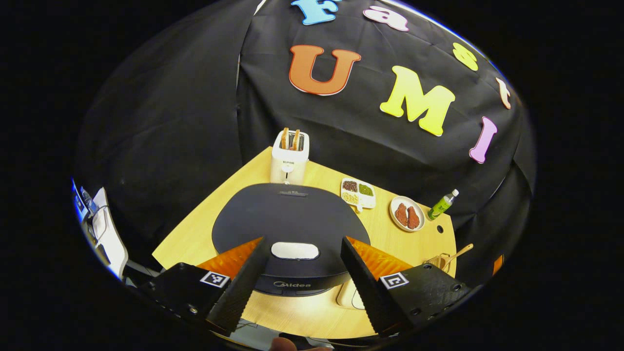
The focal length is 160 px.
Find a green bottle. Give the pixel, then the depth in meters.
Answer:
[440,204], 0.481 meters

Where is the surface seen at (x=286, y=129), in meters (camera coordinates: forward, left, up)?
(0.533, 0.089, 0.196)

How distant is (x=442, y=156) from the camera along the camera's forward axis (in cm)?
54.9

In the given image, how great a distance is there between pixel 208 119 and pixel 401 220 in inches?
39.37

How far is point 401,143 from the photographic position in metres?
0.616

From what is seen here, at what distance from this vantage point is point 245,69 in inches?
20.70

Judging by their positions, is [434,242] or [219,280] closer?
[219,280]

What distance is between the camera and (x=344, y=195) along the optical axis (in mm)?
574

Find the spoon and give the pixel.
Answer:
[457,253]

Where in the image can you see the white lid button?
[295, 250]

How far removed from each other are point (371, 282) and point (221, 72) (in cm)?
87.0

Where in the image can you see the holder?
(438,262)

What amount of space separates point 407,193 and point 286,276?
2.641ft

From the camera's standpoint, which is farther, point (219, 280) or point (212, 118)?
point (212, 118)

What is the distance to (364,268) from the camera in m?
0.087

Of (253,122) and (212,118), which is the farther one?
(253,122)

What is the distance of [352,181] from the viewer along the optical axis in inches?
25.74

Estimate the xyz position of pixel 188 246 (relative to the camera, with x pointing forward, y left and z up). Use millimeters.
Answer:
(282, 333, -214)

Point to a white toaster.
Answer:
[288,156]

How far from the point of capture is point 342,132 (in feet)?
2.185

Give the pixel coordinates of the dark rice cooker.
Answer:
(292,222)

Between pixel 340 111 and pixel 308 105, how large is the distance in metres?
0.144

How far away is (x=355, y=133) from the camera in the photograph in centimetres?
65.5
